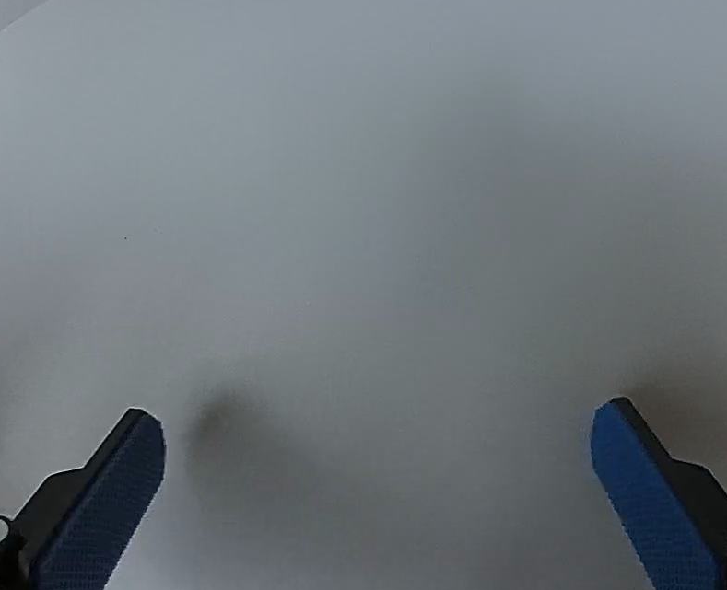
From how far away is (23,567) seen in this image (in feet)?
0.212

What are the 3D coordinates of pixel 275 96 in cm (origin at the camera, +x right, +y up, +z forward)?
(-3.2, 7.0, 19.1)

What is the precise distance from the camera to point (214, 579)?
113 mm

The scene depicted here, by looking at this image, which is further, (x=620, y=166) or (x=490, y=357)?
(x=620, y=166)

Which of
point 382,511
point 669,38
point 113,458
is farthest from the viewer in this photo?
point 669,38

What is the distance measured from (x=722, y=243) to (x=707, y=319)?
0.028m

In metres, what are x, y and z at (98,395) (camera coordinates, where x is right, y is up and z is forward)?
(-0.071, -0.028, 0.139)

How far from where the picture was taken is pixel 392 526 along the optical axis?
11.6 cm

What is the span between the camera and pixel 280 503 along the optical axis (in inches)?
4.76

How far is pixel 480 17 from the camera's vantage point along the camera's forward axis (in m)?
0.205

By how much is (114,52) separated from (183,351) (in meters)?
0.164

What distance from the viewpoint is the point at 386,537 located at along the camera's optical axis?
0.115 meters

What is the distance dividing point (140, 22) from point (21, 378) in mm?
182

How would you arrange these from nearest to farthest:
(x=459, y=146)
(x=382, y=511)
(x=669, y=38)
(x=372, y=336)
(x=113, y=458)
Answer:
(x=113, y=458) < (x=382, y=511) < (x=372, y=336) < (x=459, y=146) < (x=669, y=38)

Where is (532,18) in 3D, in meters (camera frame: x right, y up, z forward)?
(0.068, 0.111, 0.202)

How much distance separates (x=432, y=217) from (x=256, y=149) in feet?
0.210

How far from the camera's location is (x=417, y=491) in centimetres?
11.9

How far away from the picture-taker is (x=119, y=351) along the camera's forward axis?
0.475 feet

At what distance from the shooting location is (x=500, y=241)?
150 millimetres

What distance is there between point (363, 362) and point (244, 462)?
0.037 meters

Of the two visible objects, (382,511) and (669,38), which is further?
(669,38)

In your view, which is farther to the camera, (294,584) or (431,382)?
(431,382)

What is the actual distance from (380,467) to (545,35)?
0.170 metres
